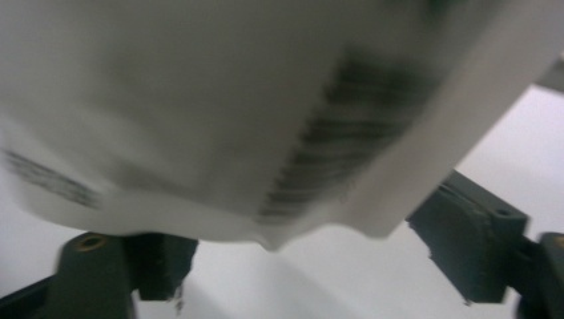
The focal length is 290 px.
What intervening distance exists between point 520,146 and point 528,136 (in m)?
0.023

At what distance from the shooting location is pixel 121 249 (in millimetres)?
64

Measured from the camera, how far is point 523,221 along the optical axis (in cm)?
6.4

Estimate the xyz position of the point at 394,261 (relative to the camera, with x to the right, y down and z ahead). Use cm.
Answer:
(5.8, 5.3, 14.9)

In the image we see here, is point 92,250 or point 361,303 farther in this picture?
point 361,303

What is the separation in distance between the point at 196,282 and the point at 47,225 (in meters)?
0.085

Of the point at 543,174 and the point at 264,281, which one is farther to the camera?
the point at 543,174

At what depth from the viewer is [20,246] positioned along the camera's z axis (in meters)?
0.137

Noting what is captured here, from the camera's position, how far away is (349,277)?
0.461 feet

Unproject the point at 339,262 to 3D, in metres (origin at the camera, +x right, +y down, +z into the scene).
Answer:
(0.029, 0.052, 0.146)

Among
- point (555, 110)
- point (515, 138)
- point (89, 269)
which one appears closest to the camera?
point (89, 269)

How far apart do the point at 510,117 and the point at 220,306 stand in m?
0.301

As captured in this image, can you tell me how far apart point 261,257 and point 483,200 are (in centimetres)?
10.2

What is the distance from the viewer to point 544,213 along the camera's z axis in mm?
184

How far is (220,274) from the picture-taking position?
13.6 cm

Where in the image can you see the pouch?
(220, 113)

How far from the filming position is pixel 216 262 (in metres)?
0.140

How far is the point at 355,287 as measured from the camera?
0.137 metres
